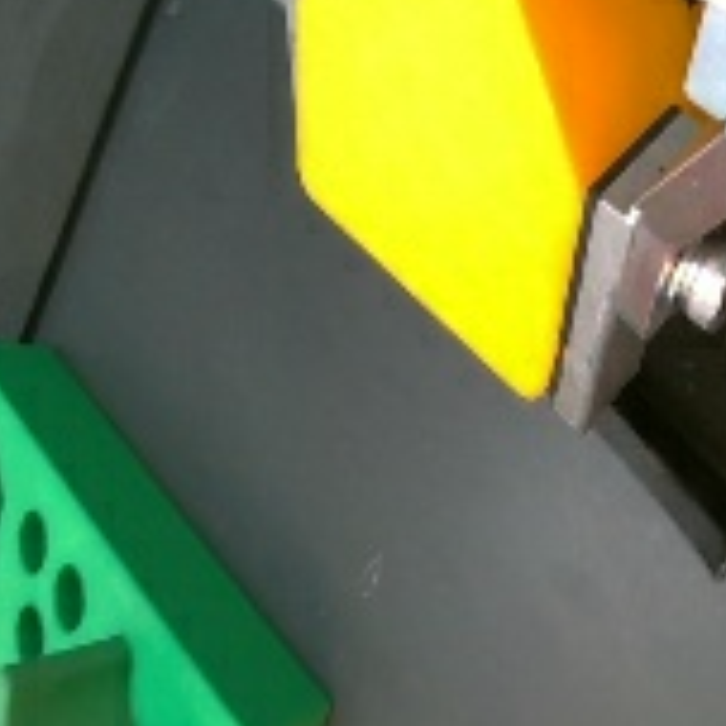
Prompt: Hey, which is nearer the camera, pixel <642, 379> or pixel <384, 608>?
Response: pixel <642, 379>

Prompt: Guess how far pixel <422, 16> is from the lens. No need to be exact.
Response: 12 centimeters

Prompt: At what distance from the camera does pixel <226, 470> appear? No need to be exact.
Response: 34 centimeters

Prompt: I need the actual distance from pixel <642, 379> to pixel <322, 2>, not the on-screen one. No need to be exact.
Response: 15 centimeters

Prompt: please estimate depth for pixel <303, 456>
No need to be exact.
Response: 32 centimeters

